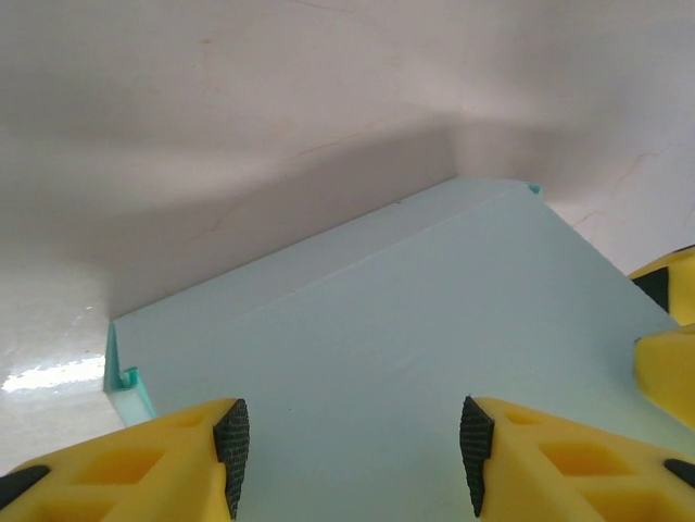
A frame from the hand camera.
- how about the flat panel at pixel (358, 326), is it farther than 20cm from the camera
A: Yes
B: No
- B
- Guess how far point (95, 296) is from the lens.
A: 30.9cm
B: 12.9cm
C: 8.4cm
D: 20.0cm
- B
- From the camera's point of view, is point (358, 338) or point (531, 26) farther away?
A: point (531, 26)
B: point (358, 338)
- A
- How much farther into the scene does point (384, 101) lie than point (235, 174)?
A: 2.1cm
B: 4.3cm
- A
- 21cm — is point (457, 498) closer than that to the camera?
A: Yes
B: No
- A
- What's the distance between point (384, 101) and the flat panel at pixel (358, 326)?
A: 18.0cm
B: 9.2cm
C: 35.3cm
- B
- Compute the depth of point (454, 427) in camera coordinates.
A: 17.7cm
B: 10.3cm
C: 6.0cm
D: 3.5cm
- B
